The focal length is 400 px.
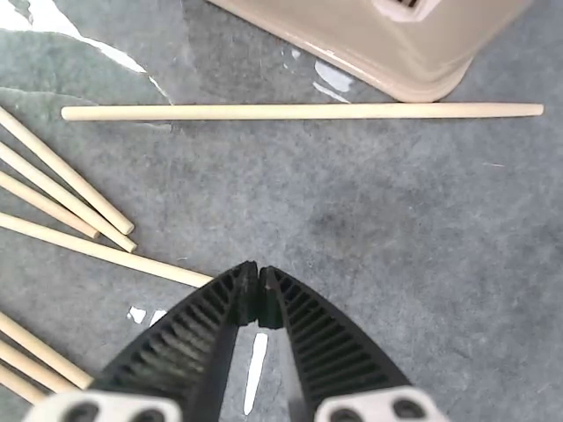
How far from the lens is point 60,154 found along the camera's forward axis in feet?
0.586

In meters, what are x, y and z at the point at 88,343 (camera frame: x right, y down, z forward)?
(-0.083, 0.061, 0.177)

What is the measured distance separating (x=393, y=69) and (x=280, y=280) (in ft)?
0.298

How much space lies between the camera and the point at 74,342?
0.585ft

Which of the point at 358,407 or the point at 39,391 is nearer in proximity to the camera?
the point at 358,407

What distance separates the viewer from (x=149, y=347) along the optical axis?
90mm

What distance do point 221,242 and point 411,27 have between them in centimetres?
10.7

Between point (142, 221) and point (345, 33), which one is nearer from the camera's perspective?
point (345, 33)

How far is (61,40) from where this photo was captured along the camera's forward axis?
0.178 m

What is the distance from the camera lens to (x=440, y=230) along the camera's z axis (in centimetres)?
16.0

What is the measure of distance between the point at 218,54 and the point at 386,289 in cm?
12.1

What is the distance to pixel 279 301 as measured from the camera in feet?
0.355

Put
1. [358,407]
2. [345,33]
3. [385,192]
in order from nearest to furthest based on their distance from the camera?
[358,407] → [345,33] → [385,192]

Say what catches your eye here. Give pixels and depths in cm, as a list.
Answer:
- lone chopstick [299,111]: 16.5 cm

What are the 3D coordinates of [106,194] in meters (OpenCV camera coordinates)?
(-0.075, -0.005, 0.176)

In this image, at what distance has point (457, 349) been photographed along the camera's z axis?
0.160 m

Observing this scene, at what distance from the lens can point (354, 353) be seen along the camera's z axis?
89 millimetres

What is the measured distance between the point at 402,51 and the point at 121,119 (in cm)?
11.8
